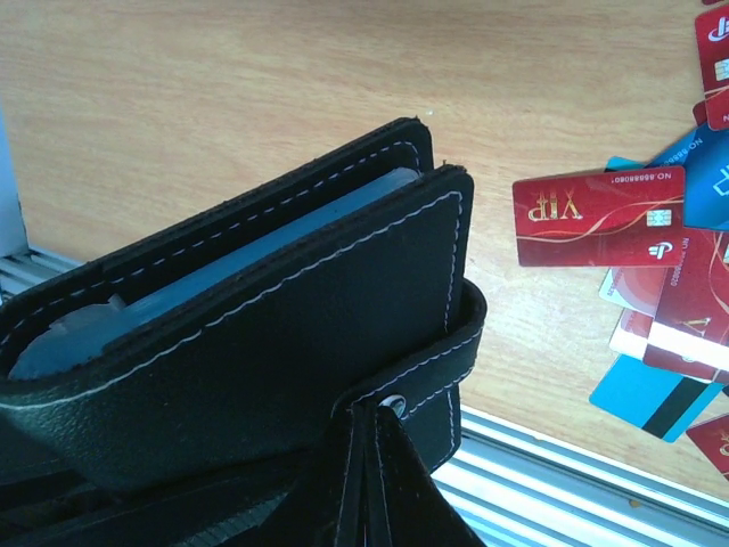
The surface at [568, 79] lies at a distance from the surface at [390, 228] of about 0.223 m.
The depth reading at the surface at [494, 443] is 0.337 m.
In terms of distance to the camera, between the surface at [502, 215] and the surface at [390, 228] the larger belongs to the surface at [502, 215].
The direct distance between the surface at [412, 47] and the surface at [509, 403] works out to 0.246 m.
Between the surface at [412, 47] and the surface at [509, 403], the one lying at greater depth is the surface at [509, 403].
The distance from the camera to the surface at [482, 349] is 0.312 m.
